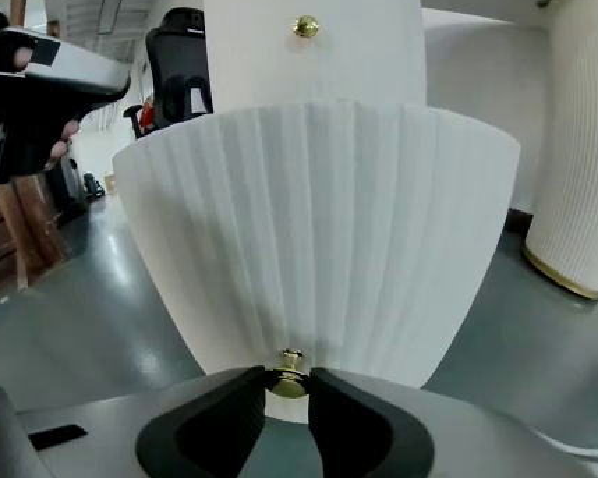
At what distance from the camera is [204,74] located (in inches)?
42.22

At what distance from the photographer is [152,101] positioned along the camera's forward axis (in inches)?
38.23

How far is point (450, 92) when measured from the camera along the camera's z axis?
584 mm

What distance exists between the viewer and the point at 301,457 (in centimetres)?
14.0

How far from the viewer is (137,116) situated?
41.55 inches

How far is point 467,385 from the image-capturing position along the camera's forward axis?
6.97 inches
